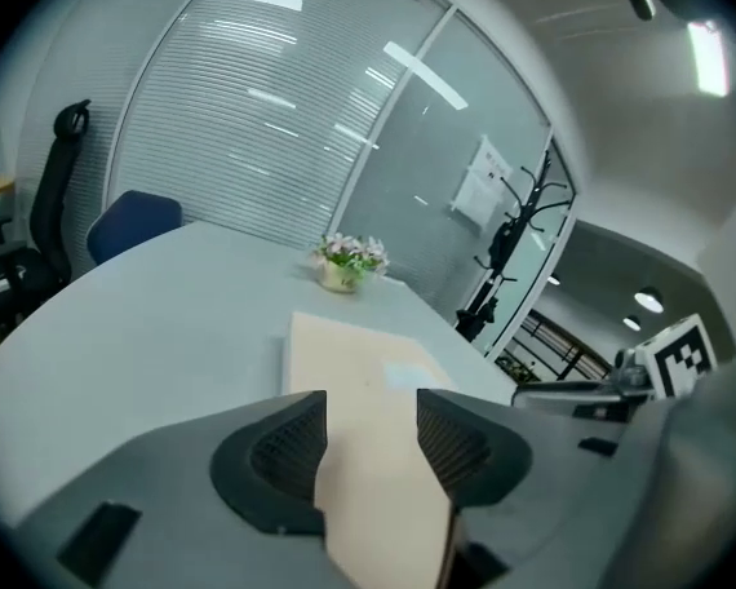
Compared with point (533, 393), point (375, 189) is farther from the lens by 655mm.
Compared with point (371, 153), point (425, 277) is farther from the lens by 373mm.
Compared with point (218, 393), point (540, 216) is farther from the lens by 1050mm.
